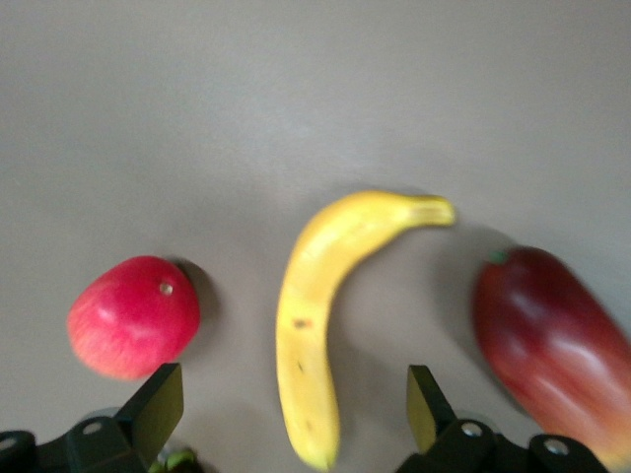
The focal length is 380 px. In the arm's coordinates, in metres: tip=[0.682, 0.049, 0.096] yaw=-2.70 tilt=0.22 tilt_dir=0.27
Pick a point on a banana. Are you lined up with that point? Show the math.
Banana: at (325, 315)
Where the gripper would land: (326, 337)
Offset right in the picture ≈ 0.000 m
Offset up in the picture ≈ 0.013 m
Picture right, in the arm's axes = (cos(yaw), sin(yaw)) = (cos(-2.70), sin(-2.70)) = (-0.904, -0.427)
Picture up, in the arm's axes = (-sin(yaw), cos(yaw)) = (0.427, -0.904)
Move = offset right · picture right + offset up · picture up = 0.000 · (-0.904, -0.427) + 0.013 · (0.427, -0.904) = (0.006, -0.012) m
Goal = tip + move = (0.682, 0.049) + (0.006, -0.012) = (0.688, 0.037) m
Distance to move = √(0.006² + (-0.012)²) = 0.013 m
Lined up (within 0.02 m)? 0.013 < 0.02, so yes
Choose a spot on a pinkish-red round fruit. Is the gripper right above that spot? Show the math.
Pinkish-red round fruit: at (133, 315)
Where the gripper would land: (326, 337)
Offset right in the picture ≈ -0.110 m
Offset up in the picture ≈ 0.017 m
Picture right, in the arm's axes = (cos(yaw), sin(yaw)) = (cos(-2.70), sin(-2.70)) = (-0.904, -0.427)
Picture up, in the arm's axes = (-sin(yaw), cos(yaw)) = (0.427, -0.904)
Move = offset right · picture right + offset up · picture up = -0.110 · (-0.904, -0.427) + 0.017 · (0.427, -0.904) = (0.107, 0.032) m
Goal = tip + move = (0.682, 0.049) + (0.107, 0.032) = (0.789, 0.081) m
Distance to move = √(0.107² + 0.032²) = 0.112 m
Lined up (within 0.02 m)? 0.112 ≥ 0.02, so no
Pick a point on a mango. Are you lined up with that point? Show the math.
Mango: at (552, 350)
Where the gripper would land: (326, 337)
Offset right in the picture ≈ 0.115 m
Offset up in the picture ≈ 0.007 m, after correcting for the viewing angle (in raw pixels, the point is below the landing spot)
Picture right, in the arm's axes = (cos(yaw), sin(yaw)) = (cos(-2.70), sin(-2.70)) = (-0.904, -0.427)
Picture up, in the arm's axes = (-sin(yaw), cos(yaw)) = (0.427, -0.904)
Move = offset right · picture right + offset up · picture up = 0.115 · (-0.904, -0.427) + 0.007 · (0.427, -0.904) = (-0.101, -0.055) m
Goal = tip + move = (0.682, 0.049) + (-0.101, -0.055) = (0.581, -0.006) m
Distance to move = √((-0.101)² + (-0.055)²) = 0.115 m
Lined up (within 0.02 m)? 0.115 ≥ 0.02, so no
